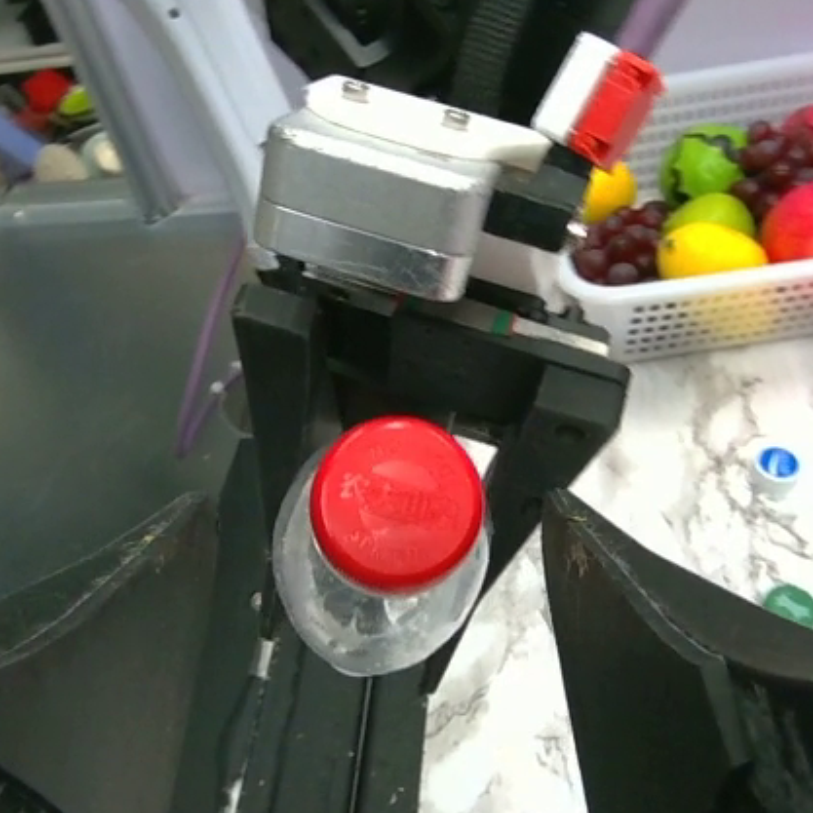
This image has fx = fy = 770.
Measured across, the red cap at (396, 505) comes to 3 cm.
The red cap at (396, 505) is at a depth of 13 cm.
